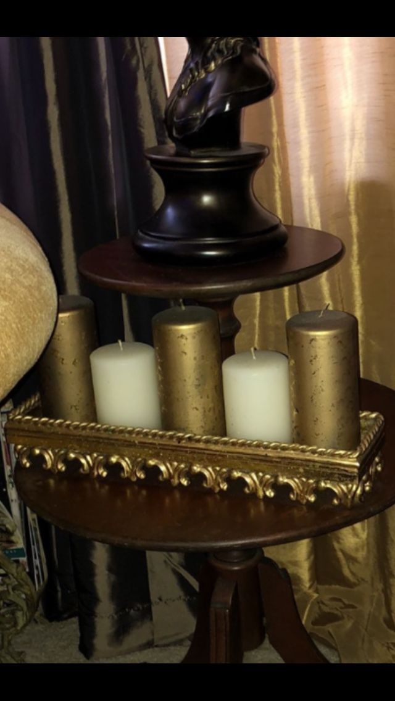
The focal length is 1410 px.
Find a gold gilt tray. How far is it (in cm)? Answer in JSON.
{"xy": [199, 456], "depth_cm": 162.8}
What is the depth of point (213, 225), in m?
1.642
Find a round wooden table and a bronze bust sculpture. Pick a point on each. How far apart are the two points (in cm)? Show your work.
Round wooden table: pixel (205, 510), depth ≈ 159.7 cm
Bronze bust sculpture: pixel (212, 160), depth ≈ 161.1 cm
Difference in the image plane ≈ 39.9 cm
Depth difference = 161.1 - 159.7 = 1.4 cm
Straight-line distance = √(difference in the image plane² + depth difference²) = √(39.9² + 1.4²) = 39.9 cm
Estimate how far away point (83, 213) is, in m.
1.995
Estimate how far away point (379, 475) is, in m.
1.640
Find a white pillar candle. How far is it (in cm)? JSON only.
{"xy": [257, 396], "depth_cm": 162.6}
